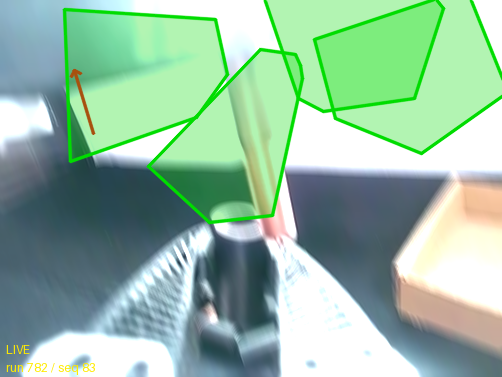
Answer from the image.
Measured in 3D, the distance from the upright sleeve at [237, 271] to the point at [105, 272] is 36.1 cm.
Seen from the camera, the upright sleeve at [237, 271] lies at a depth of 12.0 cm.
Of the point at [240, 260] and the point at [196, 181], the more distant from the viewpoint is the point at [196, 181].
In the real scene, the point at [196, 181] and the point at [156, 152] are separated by 15.2 cm, point to point.
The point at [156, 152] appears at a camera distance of 72.5 cm.
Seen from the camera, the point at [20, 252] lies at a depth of 53.4 cm.
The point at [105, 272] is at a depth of 42.9 cm.
